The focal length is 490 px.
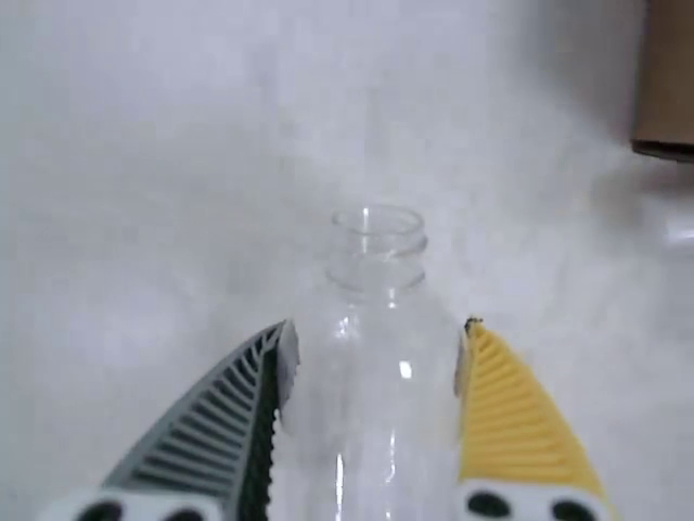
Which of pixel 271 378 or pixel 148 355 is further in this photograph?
pixel 148 355

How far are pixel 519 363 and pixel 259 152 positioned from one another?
0.090 metres

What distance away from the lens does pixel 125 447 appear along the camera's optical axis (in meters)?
0.171

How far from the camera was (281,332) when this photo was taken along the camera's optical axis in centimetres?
12.5

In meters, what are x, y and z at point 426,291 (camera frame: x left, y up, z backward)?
(-0.025, -0.008, -0.153)

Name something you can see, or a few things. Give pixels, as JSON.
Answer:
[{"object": "clear capless bottle", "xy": [374, 327]}]

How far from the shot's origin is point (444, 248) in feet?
0.489

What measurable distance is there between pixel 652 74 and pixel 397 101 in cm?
6.5

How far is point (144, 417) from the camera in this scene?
0.167 meters

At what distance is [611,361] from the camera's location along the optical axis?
0.158 m

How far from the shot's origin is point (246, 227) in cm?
14.8

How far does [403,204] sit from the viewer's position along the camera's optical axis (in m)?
0.145

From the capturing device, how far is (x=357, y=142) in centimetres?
14.0

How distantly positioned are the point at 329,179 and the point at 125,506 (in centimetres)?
9.8

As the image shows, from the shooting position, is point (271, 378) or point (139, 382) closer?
point (271, 378)

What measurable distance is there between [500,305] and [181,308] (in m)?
0.101

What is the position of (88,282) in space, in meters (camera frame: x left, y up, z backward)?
(0.081, -0.005, -0.154)
